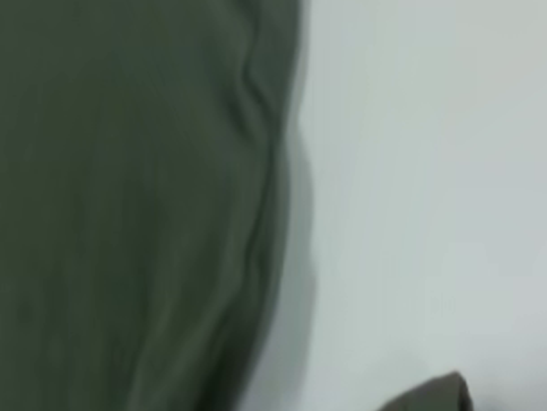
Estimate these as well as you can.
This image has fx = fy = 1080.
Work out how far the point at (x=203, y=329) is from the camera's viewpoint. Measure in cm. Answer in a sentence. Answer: The point at (x=203, y=329) lies at roughly 30.7 cm from the camera.
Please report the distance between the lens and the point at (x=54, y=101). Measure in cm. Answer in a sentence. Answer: The camera sees the point at (x=54, y=101) at a depth of 37.6 cm.
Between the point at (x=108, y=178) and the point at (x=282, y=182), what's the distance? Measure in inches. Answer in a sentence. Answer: In the real scene, the point at (x=108, y=178) and the point at (x=282, y=182) are separated by 2.4 in, point to point.
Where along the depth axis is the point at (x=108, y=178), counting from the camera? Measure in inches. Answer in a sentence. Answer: In camera coordinates, the point at (x=108, y=178) has a depth of 13.8 in.
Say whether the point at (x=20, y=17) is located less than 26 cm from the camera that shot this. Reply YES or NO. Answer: NO.
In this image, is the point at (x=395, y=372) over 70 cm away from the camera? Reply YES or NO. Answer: NO.
